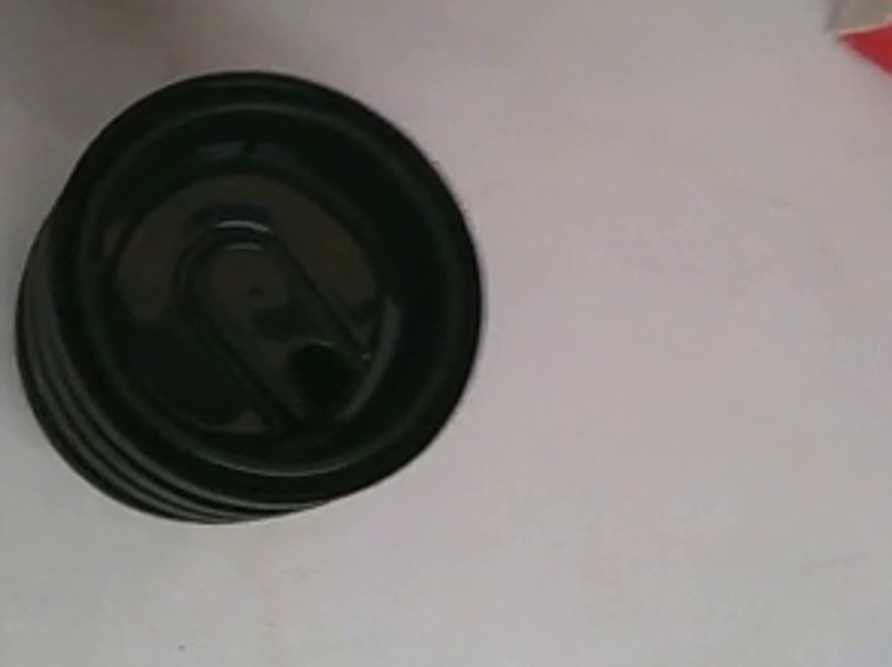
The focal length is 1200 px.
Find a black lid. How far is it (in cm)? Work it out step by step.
Pixel: (253, 295)
Endpoints: (250, 74), (250, 516)
Size in the image = 516 - 74 = 442 px
True size ≈ 9.0 cm
Distance = focal length × true size / size in the image = 1200 × 9.0 / 442 = 24.4 cm
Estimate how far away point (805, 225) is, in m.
0.359
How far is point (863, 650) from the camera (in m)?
0.346
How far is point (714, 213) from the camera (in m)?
0.351
